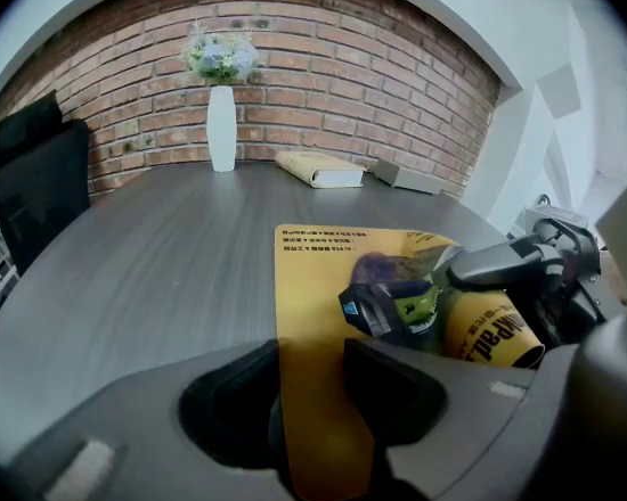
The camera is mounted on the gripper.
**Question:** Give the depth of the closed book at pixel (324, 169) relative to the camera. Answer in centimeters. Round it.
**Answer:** 36 centimetres from the camera.

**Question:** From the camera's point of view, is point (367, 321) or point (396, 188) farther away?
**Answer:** My answer is point (396, 188).

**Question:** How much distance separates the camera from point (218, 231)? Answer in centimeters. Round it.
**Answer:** 20 centimetres.

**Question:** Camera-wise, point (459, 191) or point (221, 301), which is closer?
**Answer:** Point (221, 301) is in front.

